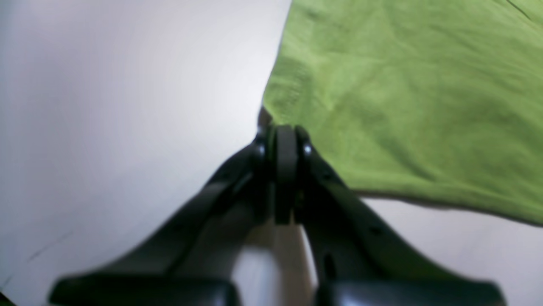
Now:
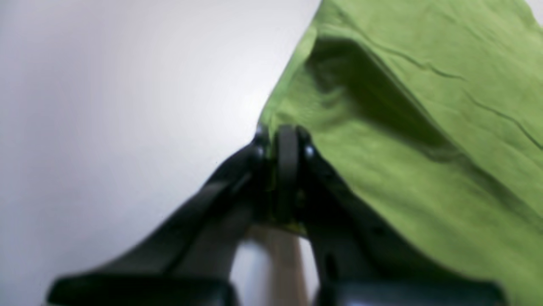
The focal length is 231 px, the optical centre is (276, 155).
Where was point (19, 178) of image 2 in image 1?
[80, 76]
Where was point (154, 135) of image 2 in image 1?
[181, 44]
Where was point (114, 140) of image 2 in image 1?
[150, 48]
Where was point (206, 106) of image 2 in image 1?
[221, 21]
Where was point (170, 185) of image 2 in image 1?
[197, 78]
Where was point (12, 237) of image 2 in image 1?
[78, 117]
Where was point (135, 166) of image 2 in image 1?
[168, 65]
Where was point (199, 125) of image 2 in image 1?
[217, 35]
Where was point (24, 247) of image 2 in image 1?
[88, 123]
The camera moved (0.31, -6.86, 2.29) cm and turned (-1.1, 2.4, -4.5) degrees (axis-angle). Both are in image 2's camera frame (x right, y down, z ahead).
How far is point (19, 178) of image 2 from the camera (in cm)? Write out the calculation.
Match in image 1: (80, 76)
Lens distortion: too large to triangulate
Depth by eye ≈ 10.5 cm
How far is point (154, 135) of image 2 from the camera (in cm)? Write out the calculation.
Match in image 1: (181, 44)
Lens distortion: small
Corrected for the turn = (181, 44) rotated by (1.1, -2.4, 4.5) degrees = (178, 29)
Disparity in y = 29 − 135 = -106 px
Pixels from centre = 29 − 155 = -126 px
Depth = (focal length × move down − pixels from centre × move ahead) ÷ disparity = (231 × (-6.86) − (-126) × 2.29) ÷ (-106) = (-1584.66 − (-288.54)) ÷ (-106) = -1296.12 ÷ (-106) = 12.2 cm
